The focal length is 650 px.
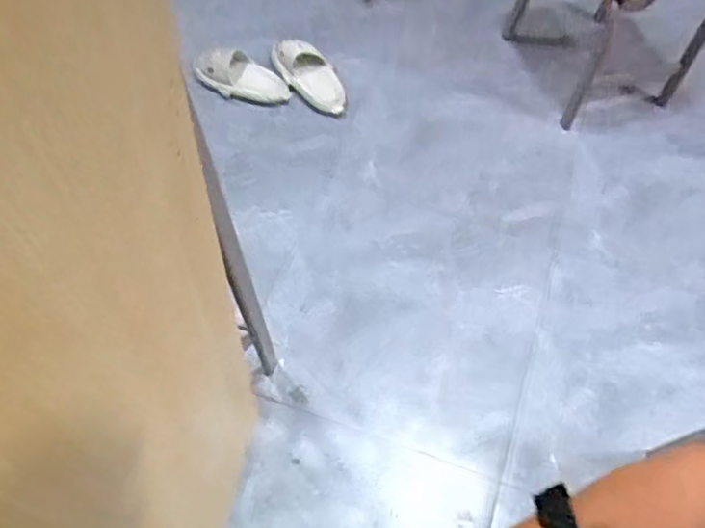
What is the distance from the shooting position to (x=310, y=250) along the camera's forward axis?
1506mm

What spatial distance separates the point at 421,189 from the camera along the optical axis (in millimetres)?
1657

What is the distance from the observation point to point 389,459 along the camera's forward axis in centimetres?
130.1

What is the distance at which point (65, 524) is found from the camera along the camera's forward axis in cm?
46.2

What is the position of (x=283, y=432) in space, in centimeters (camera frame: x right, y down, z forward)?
(-14.0, 34.1, 131.1)

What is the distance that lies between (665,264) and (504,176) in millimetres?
441

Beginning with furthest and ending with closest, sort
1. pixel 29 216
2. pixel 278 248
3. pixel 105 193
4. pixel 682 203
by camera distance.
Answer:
1. pixel 682 203
2. pixel 278 248
3. pixel 105 193
4. pixel 29 216

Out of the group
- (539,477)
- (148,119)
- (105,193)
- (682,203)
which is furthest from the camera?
(682,203)

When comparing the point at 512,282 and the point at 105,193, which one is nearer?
the point at 105,193

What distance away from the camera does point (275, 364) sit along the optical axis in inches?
54.15

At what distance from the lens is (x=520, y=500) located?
1264 millimetres

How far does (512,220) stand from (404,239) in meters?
0.280

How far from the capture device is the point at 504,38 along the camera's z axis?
197.5 centimetres

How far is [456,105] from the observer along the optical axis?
180.3cm

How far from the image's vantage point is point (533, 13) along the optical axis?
76.13 inches

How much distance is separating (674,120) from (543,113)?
1.152 feet

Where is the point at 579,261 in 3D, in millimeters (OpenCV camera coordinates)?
(536, -6, 1527)

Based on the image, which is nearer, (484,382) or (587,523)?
(587,523)

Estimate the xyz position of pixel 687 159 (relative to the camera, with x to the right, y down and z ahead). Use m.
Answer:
(0.887, -0.277, 1.712)

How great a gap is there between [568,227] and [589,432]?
500 mm

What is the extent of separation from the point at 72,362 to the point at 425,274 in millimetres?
1142

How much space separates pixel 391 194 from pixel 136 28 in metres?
1.240

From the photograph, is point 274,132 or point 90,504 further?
point 274,132
